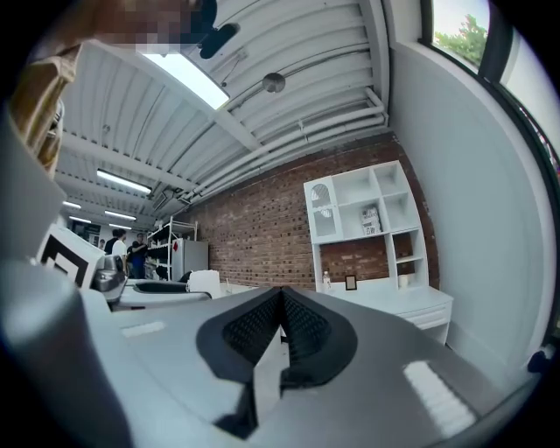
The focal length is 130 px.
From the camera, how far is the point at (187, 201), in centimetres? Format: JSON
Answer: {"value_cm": 277.6}
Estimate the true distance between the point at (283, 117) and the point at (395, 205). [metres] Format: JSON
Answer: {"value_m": 1.720}
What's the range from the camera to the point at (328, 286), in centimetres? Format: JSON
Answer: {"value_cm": 111.0}
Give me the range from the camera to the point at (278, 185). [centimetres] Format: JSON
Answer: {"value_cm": 189.0}
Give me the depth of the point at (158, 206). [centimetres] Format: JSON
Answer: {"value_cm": 298.3}
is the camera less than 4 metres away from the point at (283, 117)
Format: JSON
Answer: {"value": true}
